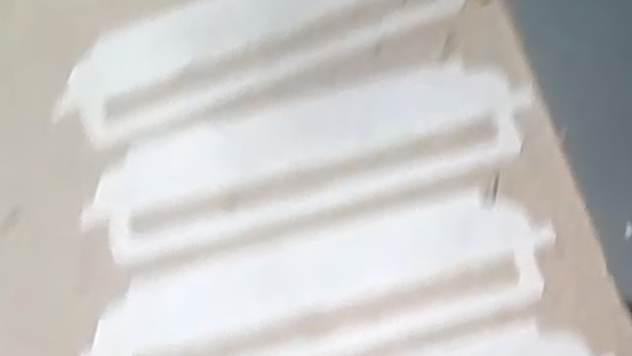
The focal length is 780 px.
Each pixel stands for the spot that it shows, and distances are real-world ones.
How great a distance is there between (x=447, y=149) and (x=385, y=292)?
0.221 ft

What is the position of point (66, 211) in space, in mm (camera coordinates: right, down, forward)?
(-106, 15, 353)

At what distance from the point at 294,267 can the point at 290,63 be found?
0.092 m

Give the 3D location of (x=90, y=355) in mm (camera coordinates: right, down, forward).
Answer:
(-90, 72, 323)

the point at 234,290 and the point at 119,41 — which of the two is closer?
the point at 234,290

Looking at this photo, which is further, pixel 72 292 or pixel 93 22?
pixel 93 22

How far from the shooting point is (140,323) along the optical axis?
32.3 cm

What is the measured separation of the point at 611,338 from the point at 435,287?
73 millimetres

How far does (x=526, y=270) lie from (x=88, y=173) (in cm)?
19.3

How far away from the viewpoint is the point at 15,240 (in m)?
0.350

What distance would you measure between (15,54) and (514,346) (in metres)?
0.255

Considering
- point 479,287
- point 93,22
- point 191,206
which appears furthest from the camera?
point 93,22

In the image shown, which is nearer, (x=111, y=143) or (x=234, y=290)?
(x=234, y=290)

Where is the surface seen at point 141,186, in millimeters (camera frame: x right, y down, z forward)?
(-73, 4, 349)

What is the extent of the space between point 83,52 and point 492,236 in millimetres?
201

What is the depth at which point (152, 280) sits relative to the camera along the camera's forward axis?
1.082 feet

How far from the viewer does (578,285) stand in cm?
30.2

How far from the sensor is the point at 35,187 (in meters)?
0.358

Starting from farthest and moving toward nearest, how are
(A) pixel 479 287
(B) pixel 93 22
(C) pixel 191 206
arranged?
(B) pixel 93 22 → (C) pixel 191 206 → (A) pixel 479 287

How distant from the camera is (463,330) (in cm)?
30.4

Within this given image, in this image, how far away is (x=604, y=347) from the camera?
0.956 ft

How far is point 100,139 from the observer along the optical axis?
1.179ft

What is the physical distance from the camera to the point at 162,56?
368 mm
